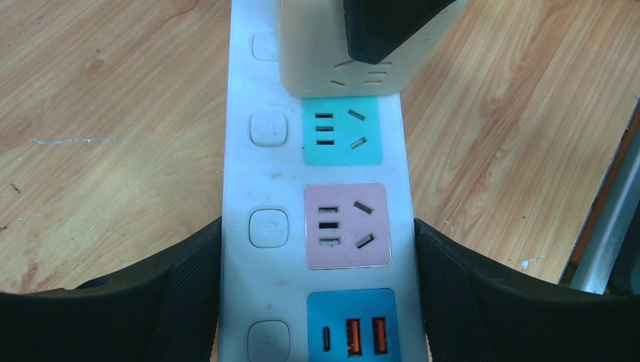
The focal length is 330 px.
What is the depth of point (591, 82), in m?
0.200
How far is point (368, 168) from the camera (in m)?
0.137
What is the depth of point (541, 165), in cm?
18.1
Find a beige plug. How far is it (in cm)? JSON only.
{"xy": [321, 73], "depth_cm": 12.4}
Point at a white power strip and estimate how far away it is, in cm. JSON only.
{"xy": [314, 239], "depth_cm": 12.7}
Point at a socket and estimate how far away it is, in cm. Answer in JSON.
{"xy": [345, 207], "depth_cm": 13.2}
